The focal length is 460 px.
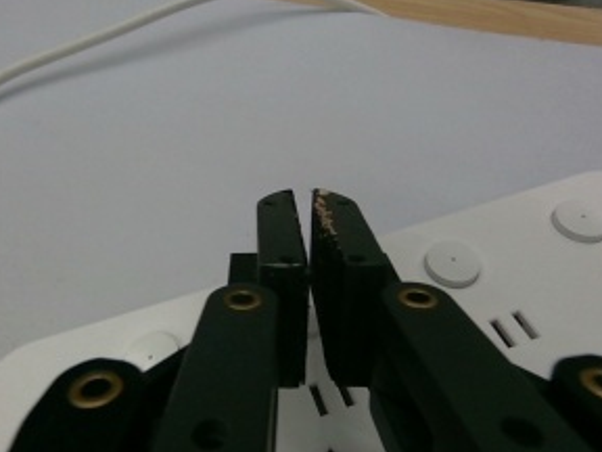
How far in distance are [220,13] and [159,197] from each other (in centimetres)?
17.7

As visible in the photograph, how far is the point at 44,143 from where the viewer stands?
0.221 m

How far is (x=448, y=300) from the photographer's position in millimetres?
72

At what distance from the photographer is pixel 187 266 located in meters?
0.169

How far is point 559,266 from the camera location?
12.9 cm

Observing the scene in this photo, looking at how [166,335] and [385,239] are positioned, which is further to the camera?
[385,239]

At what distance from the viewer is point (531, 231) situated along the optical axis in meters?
0.137

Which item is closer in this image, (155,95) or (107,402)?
(107,402)

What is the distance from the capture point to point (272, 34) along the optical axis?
0.285 meters

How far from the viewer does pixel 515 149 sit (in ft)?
0.681

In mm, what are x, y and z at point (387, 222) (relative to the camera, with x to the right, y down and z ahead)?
(33, -1, 181)

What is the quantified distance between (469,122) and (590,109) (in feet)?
0.188

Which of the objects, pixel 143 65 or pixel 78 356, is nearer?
pixel 78 356

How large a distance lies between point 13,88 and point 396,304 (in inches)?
10.97

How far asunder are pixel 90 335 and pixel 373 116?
6.52 inches

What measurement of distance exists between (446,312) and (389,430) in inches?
0.77

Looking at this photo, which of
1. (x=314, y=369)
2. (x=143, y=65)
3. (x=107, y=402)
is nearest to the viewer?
(x=107, y=402)

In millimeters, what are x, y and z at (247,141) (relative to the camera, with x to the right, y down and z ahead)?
(-26, -41, 217)

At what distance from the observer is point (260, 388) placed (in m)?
0.054

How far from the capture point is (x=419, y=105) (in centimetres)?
23.2

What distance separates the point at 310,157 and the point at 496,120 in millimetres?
91

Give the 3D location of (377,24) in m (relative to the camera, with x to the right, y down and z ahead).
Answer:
(0.048, -0.127, 0.288)

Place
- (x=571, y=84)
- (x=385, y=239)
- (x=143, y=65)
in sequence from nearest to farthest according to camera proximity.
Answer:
(x=385, y=239) < (x=571, y=84) < (x=143, y=65)
